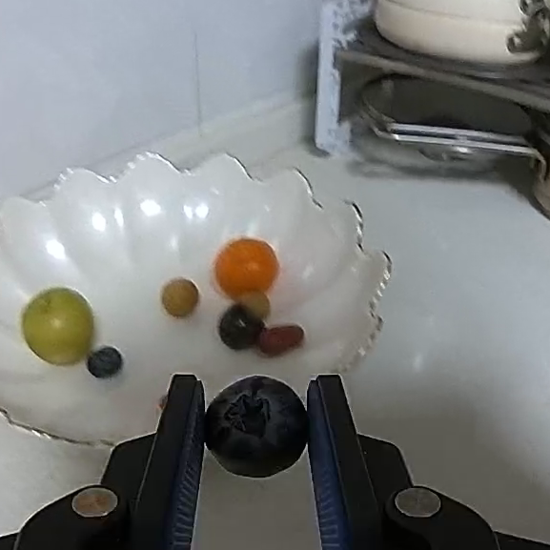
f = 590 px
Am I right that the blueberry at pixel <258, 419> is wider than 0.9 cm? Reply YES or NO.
YES.

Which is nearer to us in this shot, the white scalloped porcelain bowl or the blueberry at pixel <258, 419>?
The blueberry.

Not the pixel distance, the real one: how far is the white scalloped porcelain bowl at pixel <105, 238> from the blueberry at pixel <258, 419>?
36.0 cm.

